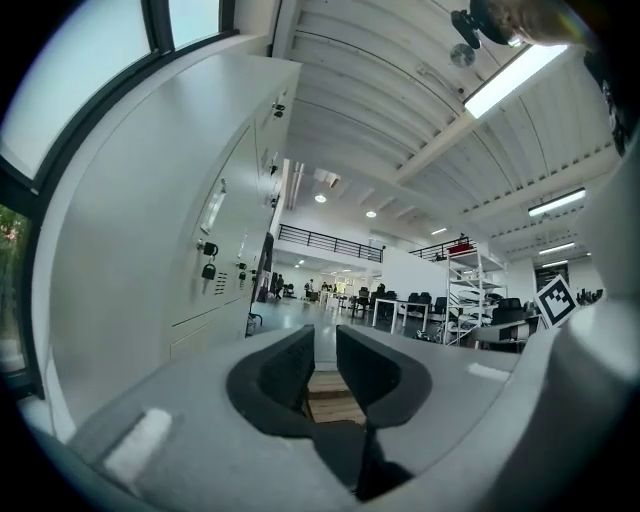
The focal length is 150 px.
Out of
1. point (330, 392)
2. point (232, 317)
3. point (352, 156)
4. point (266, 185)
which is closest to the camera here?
point (232, 317)

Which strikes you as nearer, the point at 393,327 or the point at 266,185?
the point at 266,185

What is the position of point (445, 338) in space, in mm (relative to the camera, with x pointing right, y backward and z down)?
(2044, -1884, 1433)

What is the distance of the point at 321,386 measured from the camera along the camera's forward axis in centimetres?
106.3

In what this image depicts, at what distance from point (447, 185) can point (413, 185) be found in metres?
0.612

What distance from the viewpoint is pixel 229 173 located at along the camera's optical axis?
0.853 ft

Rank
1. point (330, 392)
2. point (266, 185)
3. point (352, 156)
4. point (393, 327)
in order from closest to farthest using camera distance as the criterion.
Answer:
point (266, 185)
point (330, 392)
point (352, 156)
point (393, 327)

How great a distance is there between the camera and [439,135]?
3.976 feet

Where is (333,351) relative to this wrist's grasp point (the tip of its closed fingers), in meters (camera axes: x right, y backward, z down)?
(0.137, -1.611, 1.216)

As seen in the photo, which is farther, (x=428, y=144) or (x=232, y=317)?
(x=428, y=144)

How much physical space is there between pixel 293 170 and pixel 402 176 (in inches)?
168.36

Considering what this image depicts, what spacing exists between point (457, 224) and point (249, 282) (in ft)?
11.881

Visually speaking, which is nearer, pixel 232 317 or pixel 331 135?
pixel 232 317

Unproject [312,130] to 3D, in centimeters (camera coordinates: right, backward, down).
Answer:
(-12.1, -159.5, -153.6)

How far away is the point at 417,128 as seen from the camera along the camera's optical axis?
126.3 cm

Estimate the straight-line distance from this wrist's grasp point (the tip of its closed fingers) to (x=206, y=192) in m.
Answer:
0.265

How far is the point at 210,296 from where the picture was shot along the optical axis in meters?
0.304

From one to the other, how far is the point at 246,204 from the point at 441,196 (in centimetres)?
306.7

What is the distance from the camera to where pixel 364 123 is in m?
1.397

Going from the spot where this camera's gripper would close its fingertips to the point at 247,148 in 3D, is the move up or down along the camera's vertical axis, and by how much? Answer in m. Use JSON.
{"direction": "up", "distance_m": 0.304}

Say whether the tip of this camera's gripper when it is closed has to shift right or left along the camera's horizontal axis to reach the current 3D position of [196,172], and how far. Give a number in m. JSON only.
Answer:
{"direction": "left", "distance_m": 0.199}

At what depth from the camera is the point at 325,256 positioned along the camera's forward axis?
5.539 metres

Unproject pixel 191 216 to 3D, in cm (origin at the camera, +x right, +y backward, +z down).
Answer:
(-19.3, -17.9, -5.3)

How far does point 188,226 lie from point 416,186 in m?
2.746

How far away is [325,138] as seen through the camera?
1.688 meters

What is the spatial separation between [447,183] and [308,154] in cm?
219.3

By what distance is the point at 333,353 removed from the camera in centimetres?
166.1
